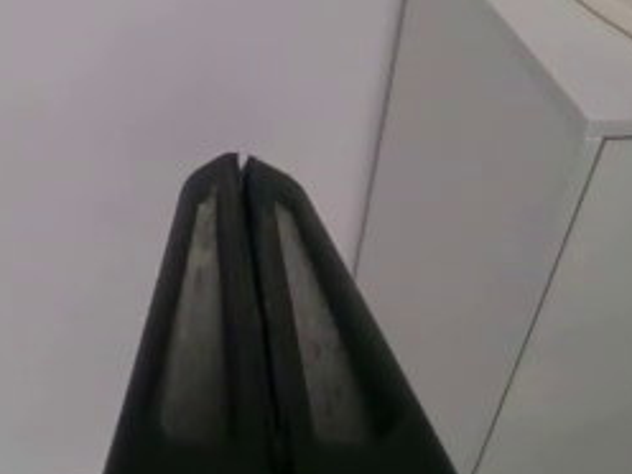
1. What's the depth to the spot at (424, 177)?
0.687 meters.
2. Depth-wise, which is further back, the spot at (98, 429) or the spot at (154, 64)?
The spot at (98, 429).
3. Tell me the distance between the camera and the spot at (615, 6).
0.534 meters.
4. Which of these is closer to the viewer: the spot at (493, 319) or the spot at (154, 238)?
The spot at (493, 319).
